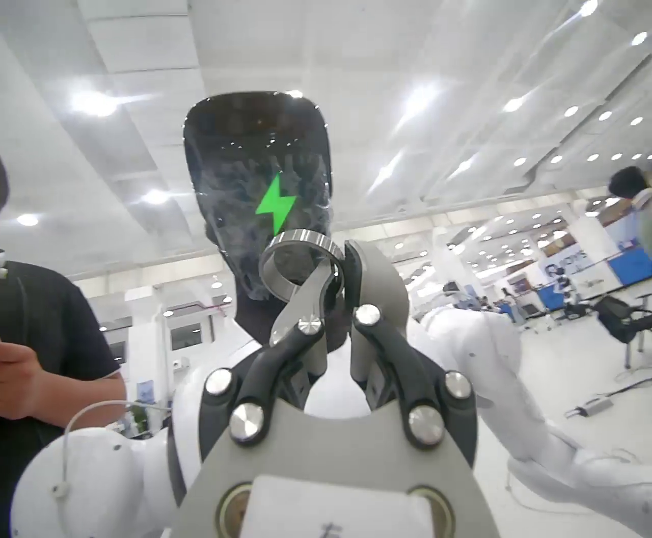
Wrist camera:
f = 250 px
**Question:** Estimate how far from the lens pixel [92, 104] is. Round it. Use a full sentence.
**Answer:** The z-distance from the camera to pixel [92, 104] is 2.2 m.

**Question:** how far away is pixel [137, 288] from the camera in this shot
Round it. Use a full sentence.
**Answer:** The camera sees pixel [137, 288] at a depth of 4.1 m.

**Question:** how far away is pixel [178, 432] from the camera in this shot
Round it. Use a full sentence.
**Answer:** In this image, the depth of pixel [178, 432] is roughly 0.2 m.

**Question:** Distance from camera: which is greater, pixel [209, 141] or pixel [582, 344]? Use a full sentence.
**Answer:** Between pixel [209, 141] and pixel [582, 344], the more distant from the lens is pixel [582, 344].

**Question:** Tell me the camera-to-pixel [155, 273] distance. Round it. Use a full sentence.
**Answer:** The distance between the lens and pixel [155, 273] is 4.3 m.

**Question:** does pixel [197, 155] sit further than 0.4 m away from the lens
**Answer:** No

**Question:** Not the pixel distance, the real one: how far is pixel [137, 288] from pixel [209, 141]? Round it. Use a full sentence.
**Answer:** Pixel [137, 288] and pixel [209, 141] sit about 5.2 m from each other.

